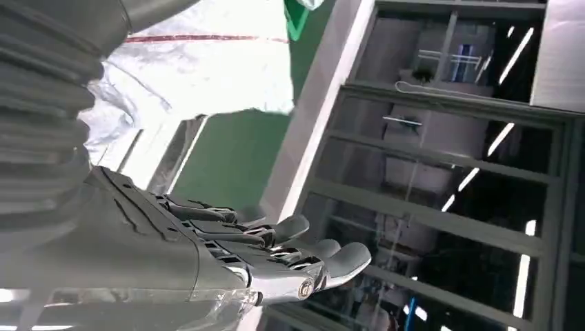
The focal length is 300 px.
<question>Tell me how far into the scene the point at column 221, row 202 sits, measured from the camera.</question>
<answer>62.7 centimeters or so.</answer>
